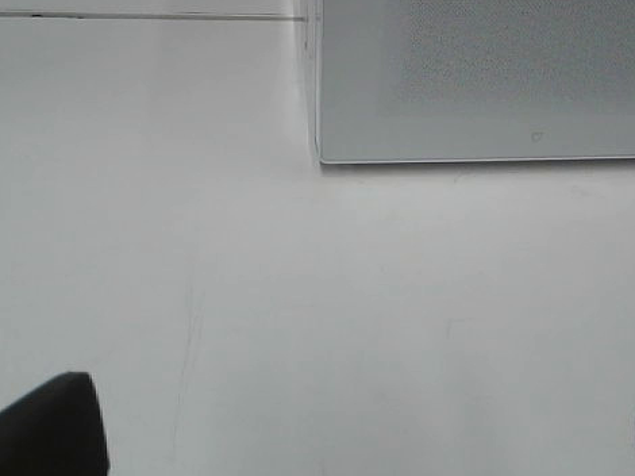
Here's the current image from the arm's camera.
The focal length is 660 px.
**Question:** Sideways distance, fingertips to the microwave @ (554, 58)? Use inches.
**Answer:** 5.4 to the right

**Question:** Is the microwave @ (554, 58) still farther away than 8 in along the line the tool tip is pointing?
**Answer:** yep

